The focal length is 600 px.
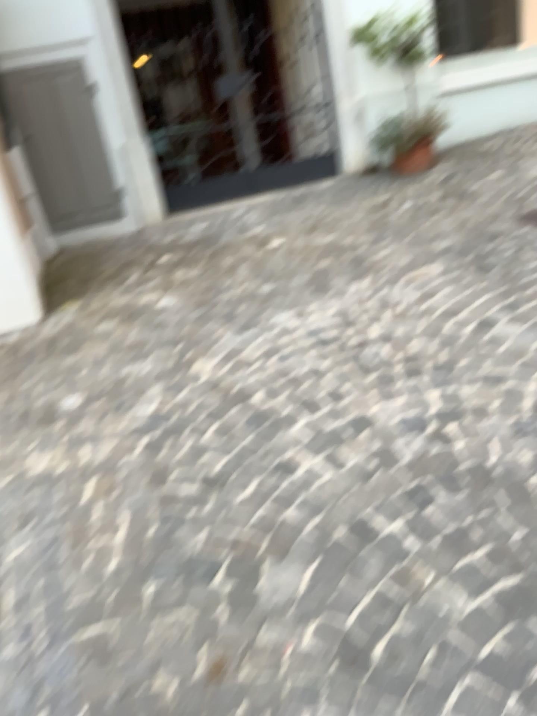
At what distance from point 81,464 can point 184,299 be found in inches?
60.3

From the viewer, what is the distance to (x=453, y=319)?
2.82 meters

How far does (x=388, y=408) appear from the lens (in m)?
2.30

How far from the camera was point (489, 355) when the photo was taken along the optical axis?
247cm

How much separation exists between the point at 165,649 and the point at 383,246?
297cm

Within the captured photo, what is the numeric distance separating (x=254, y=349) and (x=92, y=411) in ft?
2.60

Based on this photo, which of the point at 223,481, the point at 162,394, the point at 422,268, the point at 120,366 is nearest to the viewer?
the point at 223,481

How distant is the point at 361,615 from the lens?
5.02 ft

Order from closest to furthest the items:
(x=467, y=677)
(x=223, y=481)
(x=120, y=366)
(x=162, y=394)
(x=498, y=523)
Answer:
(x=467, y=677)
(x=498, y=523)
(x=223, y=481)
(x=162, y=394)
(x=120, y=366)

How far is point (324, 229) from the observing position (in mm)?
4480

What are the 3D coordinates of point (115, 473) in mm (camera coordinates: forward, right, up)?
(2191, -554, -445)

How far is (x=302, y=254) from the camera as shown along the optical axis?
4.04 m

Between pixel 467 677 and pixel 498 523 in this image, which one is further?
pixel 498 523

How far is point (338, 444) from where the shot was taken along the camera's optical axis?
2.17 meters

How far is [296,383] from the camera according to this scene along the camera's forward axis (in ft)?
8.41

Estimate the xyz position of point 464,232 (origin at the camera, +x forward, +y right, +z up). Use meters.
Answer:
(3.87, 1.26, 0.76)

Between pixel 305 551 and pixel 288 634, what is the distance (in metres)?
0.28

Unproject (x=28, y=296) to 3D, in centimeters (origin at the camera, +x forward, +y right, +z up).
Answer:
(366, -145, 33)

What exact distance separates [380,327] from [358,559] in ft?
4.61

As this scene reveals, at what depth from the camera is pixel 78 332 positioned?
3.39 metres

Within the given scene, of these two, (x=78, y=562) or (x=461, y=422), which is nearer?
(x=78, y=562)

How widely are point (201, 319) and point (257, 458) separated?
130cm

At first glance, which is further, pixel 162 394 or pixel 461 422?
pixel 162 394
